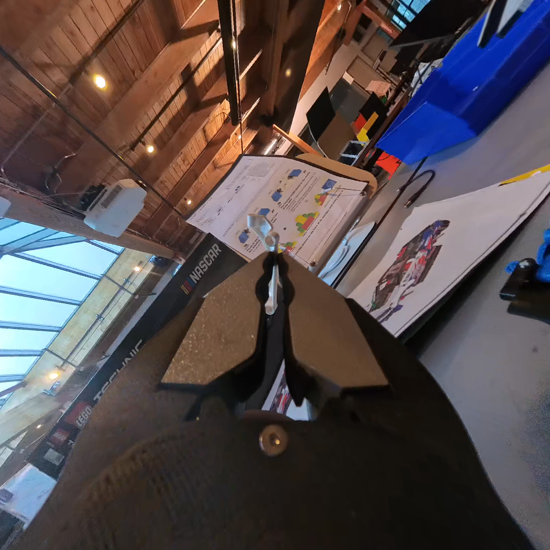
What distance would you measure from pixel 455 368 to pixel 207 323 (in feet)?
0.611

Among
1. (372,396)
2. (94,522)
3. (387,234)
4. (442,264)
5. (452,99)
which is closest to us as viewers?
(94,522)

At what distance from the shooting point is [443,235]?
0.286m

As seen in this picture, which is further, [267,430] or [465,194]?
[465,194]

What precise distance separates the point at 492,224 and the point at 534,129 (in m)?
0.151

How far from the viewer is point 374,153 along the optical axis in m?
2.018

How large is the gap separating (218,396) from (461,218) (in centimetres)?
33.4

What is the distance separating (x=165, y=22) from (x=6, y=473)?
8231 mm

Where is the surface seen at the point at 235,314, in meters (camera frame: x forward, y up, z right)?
(0.087, -0.015, -0.015)

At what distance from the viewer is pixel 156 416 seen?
5.7 centimetres

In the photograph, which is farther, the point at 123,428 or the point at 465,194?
the point at 465,194

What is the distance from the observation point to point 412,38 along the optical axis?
720 millimetres

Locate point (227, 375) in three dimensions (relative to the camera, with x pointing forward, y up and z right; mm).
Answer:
(67, -28, -13)

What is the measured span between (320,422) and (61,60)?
361.6 cm

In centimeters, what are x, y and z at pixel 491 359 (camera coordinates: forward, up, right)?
(15.4, -5.6, 14.3)

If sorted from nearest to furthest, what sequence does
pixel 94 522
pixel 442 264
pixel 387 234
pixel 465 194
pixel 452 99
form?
pixel 94 522
pixel 442 264
pixel 465 194
pixel 387 234
pixel 452 99

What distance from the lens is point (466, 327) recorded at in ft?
0.603

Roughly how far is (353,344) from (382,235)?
1.452ft

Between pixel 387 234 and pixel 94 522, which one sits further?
pixel 387 234

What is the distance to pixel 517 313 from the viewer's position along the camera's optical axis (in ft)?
0.362

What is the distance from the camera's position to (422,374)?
0.067m

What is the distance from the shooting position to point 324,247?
47.4cm

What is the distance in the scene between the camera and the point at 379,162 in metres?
3.343
